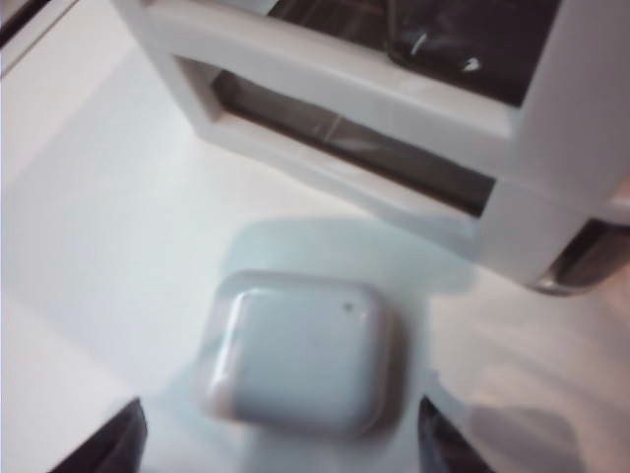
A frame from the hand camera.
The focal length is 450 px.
Estimate depth: the spot at pixel (188, 381). Use metres. Just the number.
0.147

From this vantage point, how far off is the spot at pixel (389, 103)? Use metres. Just the number.
0.105

The spot at pixel (439, 262) — depth? Use metres. Just the number.
0.150

